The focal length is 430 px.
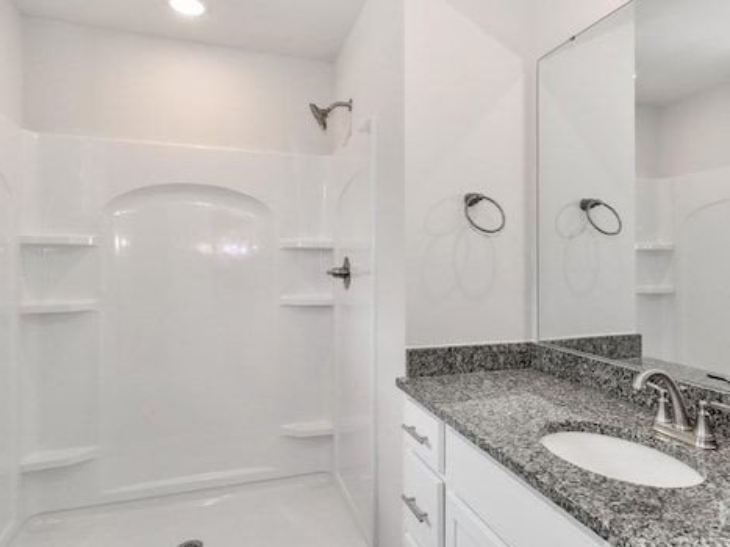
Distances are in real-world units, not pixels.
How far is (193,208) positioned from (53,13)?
1176 mm

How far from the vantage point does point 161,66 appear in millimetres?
2463

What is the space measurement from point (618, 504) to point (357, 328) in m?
1.45

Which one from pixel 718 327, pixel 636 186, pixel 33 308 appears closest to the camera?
pixel 718 327

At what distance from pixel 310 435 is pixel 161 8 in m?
2.41

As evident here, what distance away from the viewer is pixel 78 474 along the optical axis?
227 cm

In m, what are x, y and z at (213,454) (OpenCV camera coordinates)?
(-0.84, 1.00, 2.48)

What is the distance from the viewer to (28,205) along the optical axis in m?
2.13

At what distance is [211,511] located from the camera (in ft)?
7.54

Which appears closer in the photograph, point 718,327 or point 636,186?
point 718,327

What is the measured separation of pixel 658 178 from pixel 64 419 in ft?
9.13

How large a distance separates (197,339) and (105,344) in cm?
44

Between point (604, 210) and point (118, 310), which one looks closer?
point (604, 210)

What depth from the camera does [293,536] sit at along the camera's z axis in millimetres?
2063

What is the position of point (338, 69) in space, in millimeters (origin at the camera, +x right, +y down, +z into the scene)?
(-158, -1250, 2591)

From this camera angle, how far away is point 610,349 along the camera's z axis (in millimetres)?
1433

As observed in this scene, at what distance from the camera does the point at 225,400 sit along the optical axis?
250cm

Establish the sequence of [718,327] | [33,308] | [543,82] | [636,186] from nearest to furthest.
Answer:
[718,327]
[636,186]
[543,82]
[33,308]

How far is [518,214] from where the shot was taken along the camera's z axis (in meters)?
1.68

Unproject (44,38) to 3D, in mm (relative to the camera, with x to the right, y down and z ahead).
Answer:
(-1673, -1235, 2267)

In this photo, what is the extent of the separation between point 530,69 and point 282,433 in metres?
2.26

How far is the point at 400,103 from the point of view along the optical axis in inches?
61.1

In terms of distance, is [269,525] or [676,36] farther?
[269,525]
